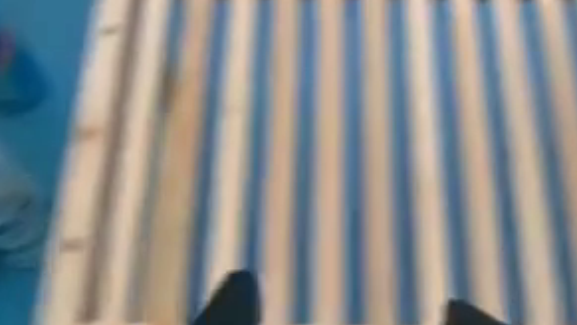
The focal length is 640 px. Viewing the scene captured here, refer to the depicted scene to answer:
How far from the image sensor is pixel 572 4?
1.331ft

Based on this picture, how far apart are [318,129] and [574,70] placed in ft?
0.505

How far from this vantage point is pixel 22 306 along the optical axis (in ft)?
1.588

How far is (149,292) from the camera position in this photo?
1.009 ft

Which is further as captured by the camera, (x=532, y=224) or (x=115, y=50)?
(x=115, y=50)

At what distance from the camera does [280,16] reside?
396 mm

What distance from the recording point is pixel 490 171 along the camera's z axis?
340 mm

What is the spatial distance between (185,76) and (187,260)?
114mm

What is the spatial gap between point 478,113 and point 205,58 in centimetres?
16.1

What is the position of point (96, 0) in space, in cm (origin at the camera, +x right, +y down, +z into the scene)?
(-18.1, -15.1, 62.6)

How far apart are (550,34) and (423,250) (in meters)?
0.162

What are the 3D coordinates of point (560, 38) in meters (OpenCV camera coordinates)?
(0.162, -0.073, 0.381)

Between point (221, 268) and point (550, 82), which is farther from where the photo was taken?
point (550, 82)

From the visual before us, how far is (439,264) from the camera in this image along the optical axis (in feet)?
1.026

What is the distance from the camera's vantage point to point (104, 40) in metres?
0.394

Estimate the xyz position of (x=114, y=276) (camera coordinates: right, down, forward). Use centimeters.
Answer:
(-8.5, 5.6, 31.2)

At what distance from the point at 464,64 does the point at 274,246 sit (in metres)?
0.158

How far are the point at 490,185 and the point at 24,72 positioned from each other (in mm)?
395

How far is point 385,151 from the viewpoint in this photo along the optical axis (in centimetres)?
34.8

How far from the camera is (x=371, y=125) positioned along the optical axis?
0.356 meters

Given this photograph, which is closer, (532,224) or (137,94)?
(532,224)
